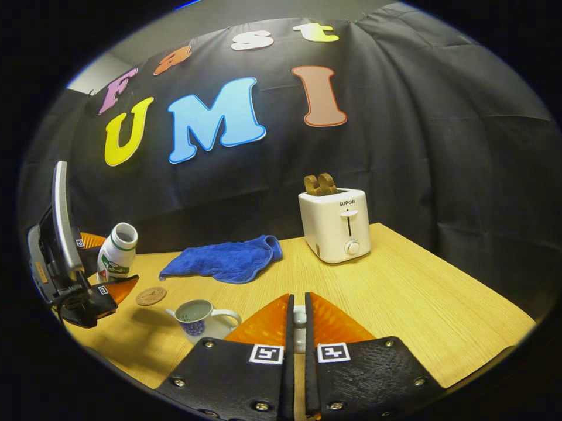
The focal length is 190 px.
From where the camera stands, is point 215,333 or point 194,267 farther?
point 194,267

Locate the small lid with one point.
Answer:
[300,320]

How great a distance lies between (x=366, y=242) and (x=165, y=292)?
19.02 inches

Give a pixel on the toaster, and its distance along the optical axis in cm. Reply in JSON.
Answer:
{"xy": [335, 225], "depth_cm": 36.2}

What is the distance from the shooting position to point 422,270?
252mm

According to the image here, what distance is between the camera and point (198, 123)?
22.30 inches

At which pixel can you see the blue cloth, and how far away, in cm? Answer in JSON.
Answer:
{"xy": [226, 263], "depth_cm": 44.9}

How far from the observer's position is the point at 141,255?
2.213 feet

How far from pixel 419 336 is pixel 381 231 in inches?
16.87

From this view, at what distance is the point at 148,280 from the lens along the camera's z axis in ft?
1.359

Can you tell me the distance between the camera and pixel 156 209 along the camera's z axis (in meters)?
0.629

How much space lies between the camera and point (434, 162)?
402 mm

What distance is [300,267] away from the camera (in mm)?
407

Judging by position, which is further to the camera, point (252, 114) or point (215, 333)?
point (252, 114)

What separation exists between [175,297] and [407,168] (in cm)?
76.5

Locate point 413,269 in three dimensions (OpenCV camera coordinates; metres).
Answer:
(0.242, 0.124, 0.266)

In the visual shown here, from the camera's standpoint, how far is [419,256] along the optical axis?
0.302 meters

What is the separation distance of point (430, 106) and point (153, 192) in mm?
1043

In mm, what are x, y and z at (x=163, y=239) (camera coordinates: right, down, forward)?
(-491, 130, 657)

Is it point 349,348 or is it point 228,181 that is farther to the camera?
point 228,181
